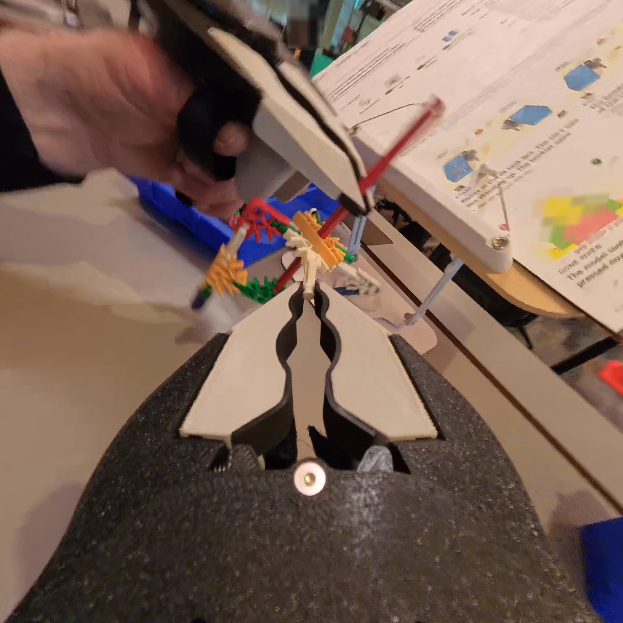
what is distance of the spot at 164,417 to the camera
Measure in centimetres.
7 centimeters
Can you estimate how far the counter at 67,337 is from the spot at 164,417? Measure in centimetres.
22 centimeters
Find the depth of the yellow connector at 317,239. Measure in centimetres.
15 centimeters
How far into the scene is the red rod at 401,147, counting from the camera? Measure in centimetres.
11 centimeters
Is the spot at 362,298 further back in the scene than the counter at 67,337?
yes
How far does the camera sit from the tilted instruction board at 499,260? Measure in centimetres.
20 centimeters
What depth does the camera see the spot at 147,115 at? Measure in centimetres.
15 centimeters
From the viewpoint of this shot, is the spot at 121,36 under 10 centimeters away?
no
